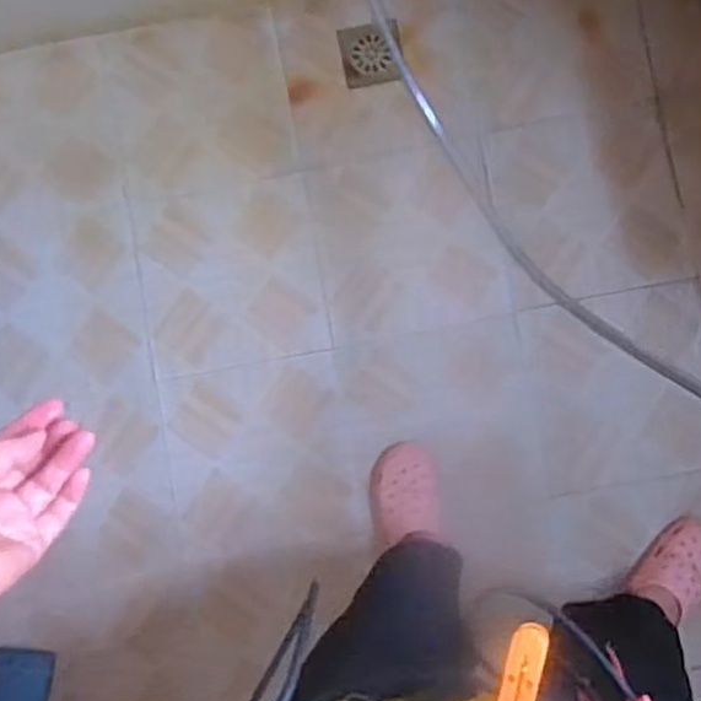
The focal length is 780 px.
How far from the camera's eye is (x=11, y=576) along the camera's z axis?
47.3cm

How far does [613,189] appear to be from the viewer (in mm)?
1238

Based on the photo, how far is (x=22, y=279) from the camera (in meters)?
1.39

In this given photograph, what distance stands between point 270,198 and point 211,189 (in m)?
0.10

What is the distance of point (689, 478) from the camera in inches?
47.42

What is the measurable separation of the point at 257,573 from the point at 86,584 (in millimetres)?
251

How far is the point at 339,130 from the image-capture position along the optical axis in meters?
1.32

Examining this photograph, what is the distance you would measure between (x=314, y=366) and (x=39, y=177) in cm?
57.5

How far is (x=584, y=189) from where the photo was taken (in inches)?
48.96

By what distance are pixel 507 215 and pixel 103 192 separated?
67.5 centimetres

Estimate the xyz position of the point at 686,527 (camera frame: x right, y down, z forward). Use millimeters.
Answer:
(527, 276, 1203)

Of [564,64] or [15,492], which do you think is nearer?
[15,492]

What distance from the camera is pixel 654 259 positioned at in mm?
1228

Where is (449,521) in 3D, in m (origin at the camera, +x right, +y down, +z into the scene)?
(0.161, 0.267, 1.260)

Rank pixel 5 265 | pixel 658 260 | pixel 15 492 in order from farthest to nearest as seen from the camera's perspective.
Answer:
pixel 5 265 → pixel 658 260 → pixel 15 492

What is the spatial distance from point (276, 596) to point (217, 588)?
0.305ft

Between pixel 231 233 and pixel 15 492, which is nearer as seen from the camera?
pixel 15 492

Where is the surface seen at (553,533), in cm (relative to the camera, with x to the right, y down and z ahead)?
(32.3, 28.7, 124.3)

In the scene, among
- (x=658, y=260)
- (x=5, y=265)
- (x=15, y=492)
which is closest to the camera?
(x=15, y=492)

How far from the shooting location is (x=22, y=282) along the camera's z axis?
1390 mm

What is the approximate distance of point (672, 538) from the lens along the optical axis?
3.952ft

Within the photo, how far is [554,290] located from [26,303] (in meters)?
0.88

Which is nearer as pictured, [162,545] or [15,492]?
[15,492]
